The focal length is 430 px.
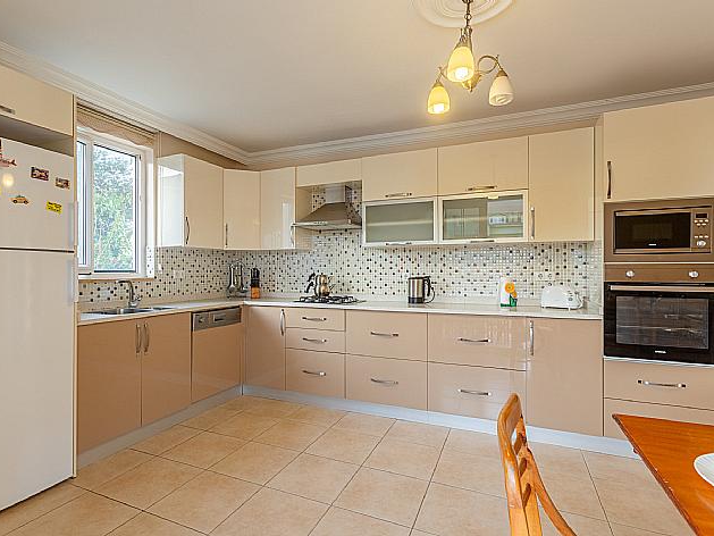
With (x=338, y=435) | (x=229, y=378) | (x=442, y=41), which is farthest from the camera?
(x=229, y=378)

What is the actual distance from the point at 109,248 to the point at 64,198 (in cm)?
119

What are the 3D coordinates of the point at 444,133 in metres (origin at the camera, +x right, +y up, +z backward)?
(0.76, 1.18, -3.78)

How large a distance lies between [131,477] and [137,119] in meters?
2.54

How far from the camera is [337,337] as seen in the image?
353 centimetres

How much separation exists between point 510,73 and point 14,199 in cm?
286

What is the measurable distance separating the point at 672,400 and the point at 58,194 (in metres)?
3.65

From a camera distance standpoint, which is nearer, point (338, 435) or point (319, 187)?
point (338, 435)

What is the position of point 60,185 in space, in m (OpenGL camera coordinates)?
(-1.55, 0.43, -2.19)

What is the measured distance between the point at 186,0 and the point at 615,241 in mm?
2742

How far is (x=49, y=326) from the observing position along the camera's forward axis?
7.02ft

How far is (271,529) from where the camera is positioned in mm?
1948

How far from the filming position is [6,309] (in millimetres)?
1964

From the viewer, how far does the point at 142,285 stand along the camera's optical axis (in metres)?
3.49

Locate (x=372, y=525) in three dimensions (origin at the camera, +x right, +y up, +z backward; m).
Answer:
(0.07, -1.19, -1.99)

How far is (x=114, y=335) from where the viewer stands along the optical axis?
263cm

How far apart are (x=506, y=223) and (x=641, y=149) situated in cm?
96

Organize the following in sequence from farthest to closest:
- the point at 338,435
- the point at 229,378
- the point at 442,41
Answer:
1. the point at 229,378
2. the point at 338,435
3. the point at 442,41

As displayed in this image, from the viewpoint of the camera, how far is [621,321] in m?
2.70

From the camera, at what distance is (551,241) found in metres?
3.18

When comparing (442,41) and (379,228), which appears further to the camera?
(379,228)

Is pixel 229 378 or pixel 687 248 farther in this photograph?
pixel 229 378

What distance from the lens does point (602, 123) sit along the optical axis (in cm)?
287
